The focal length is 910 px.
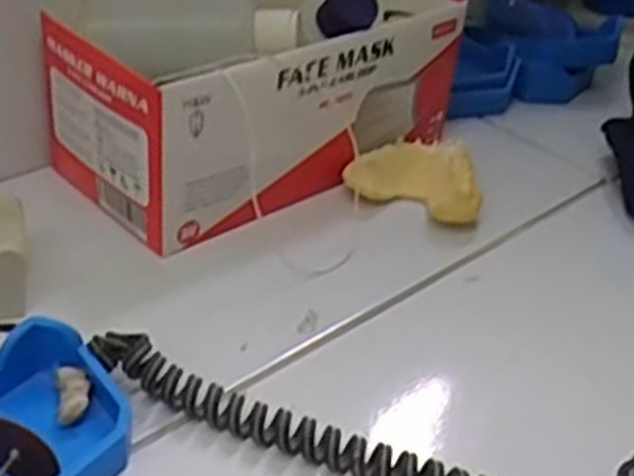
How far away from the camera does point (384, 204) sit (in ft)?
1.559

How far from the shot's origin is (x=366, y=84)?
45.8cm

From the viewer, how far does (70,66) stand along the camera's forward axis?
1.373ft

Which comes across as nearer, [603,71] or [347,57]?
[347,57]

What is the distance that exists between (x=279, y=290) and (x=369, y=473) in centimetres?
11.0

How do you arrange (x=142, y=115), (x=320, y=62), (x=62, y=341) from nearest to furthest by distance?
(x=62, y=341) → (x=142, y=115) → (x=320, y=62)

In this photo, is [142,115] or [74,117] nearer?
[142,115]

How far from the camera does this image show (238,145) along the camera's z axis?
0.408m

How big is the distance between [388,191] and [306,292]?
0.095 m

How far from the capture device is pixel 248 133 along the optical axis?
401 mm

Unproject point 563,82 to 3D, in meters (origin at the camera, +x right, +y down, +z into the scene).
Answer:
(0.156, -0.099, 0.586)

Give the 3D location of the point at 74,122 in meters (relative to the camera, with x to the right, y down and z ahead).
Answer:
(-0.117, -0.056, 0.436)

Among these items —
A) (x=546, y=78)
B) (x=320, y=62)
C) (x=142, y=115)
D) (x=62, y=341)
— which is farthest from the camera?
(x=546, y=78)

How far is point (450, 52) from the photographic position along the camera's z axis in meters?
0.504

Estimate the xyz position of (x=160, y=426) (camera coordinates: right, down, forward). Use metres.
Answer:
(-0.058, 0.070, 0.337)

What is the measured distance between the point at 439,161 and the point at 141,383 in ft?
0.693

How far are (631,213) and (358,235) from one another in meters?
0.153

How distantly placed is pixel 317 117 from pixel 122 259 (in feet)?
0.379

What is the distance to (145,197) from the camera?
0.413m

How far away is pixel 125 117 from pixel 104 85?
1.8cm

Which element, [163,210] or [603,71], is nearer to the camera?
[163,210]

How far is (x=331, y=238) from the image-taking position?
0.444 metres

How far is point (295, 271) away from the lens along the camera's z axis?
41.7 cm
